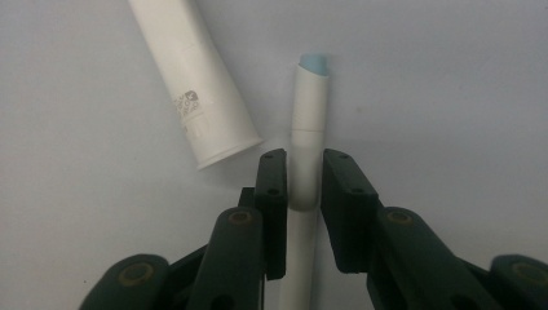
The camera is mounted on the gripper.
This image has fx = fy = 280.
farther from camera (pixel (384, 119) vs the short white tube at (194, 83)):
pixel (384, 119)
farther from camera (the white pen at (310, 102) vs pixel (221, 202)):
pixel (221, 202)
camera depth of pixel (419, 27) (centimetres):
11
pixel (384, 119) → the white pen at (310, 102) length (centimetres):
4
